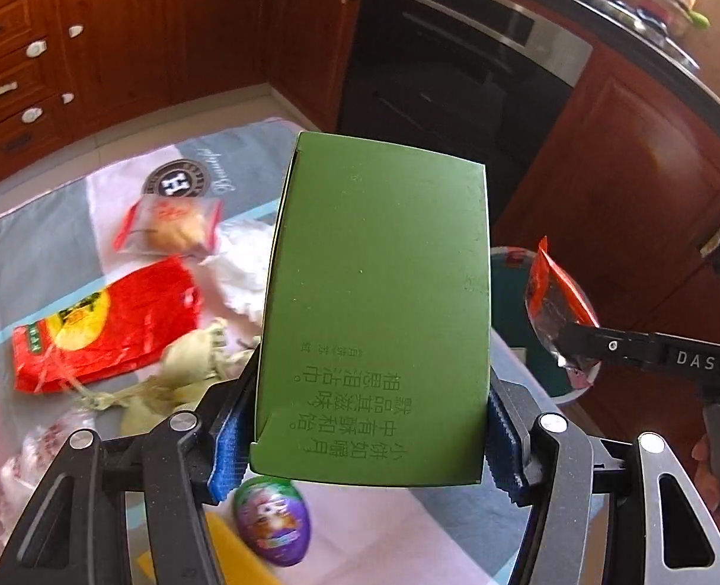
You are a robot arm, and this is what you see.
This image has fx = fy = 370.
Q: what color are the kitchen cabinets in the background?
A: they're a reddish brown.
Q: Is the purple egg @ (273, 523) at less than 86 mm from the camera? (Y/N)
A: N
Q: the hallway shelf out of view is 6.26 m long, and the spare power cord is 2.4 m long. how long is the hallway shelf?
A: 6.26 m
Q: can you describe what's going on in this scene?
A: a black gripper is holding up a box over a table covered with a patterned cloth, with wrappers, snack packaging and an egg-shaped item scattered around. another gripper on the right is holding a red and clear wrapper near a bin. wooden cabinets and a dark built-in appliance are in the background.
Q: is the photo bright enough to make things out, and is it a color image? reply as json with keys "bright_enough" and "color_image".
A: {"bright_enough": true, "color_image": true}
Q: Find out if the red packet @ (110, 321) is farther than 600 mm from the camera
(Y/N)
A: N
